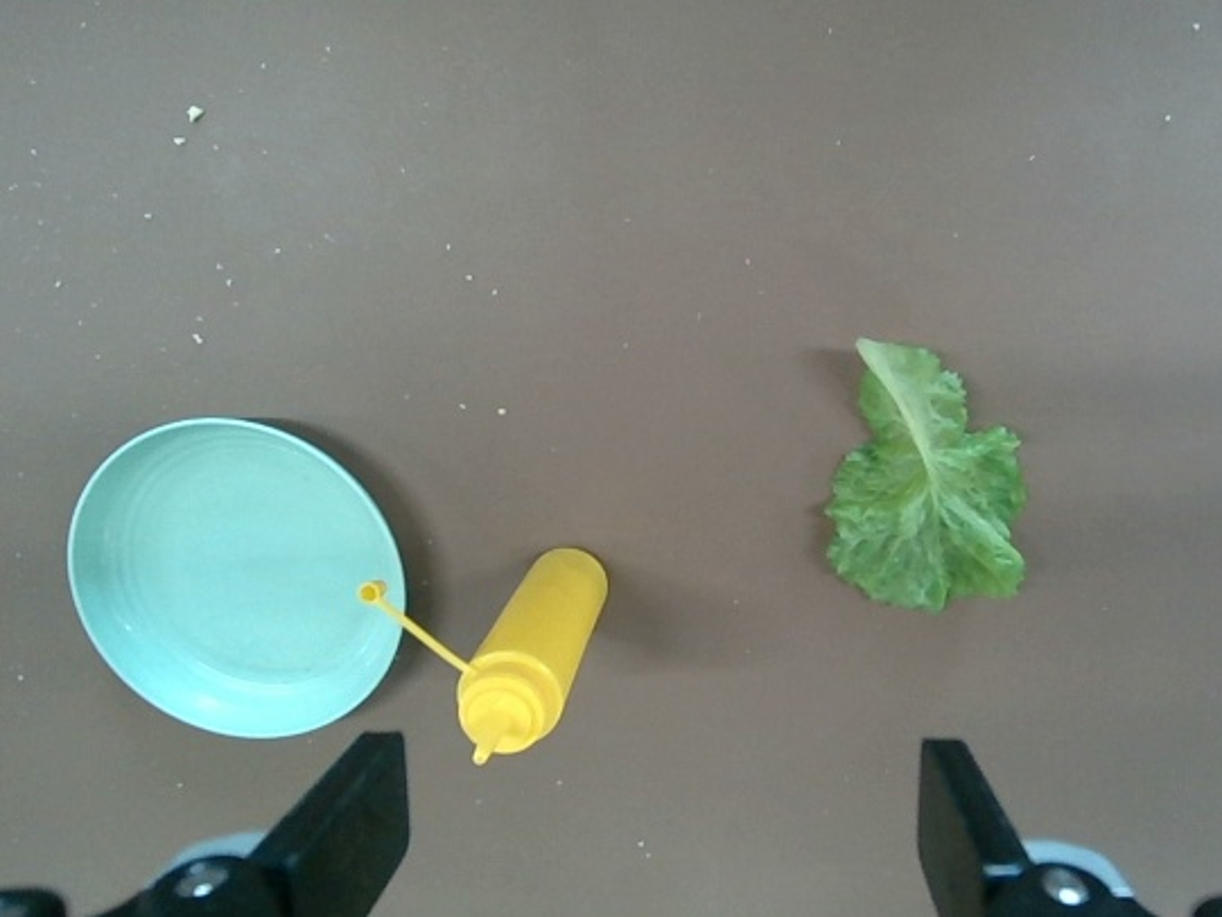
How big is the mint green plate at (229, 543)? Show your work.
Actual span ≈ 19.8 cm
Opposite edges: (79, 498), (392, 655)
Span in the image = √((392 − 79)² + (655 − 498)²) = 350 px
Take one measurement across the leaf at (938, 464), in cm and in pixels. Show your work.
Actual span ≈ 13.8 cm
Opposite edges: (912, 605), (956, 375)
Span in the image = √((956 − 912)² + (605 − 375)²) = 234 px
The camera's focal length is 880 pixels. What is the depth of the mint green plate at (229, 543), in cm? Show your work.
Distance from the camera = focal length × actual span ÷ span in the image = 880 × 19.8 ÷ 350 = 49.8 cm
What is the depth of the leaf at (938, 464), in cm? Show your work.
Distance from the camera = focal length × actual span ÷ span in the image = 880 × 13.8 ÷ 234 = 51.9 cm
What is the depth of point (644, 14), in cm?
45.4
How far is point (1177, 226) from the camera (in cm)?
47.1
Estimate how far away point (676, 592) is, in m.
0.527
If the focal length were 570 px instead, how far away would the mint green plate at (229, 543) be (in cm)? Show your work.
Distance from the camera = focal length × actual span ÷ span in the image = 570 × 19.8 ÷ 350 = 32.2 cm
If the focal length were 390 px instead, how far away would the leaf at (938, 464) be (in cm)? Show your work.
Distance from the camera = focal length × actual span ÷ span in the image = 390 × 13.8 ÷ 234 = 23.0 cm
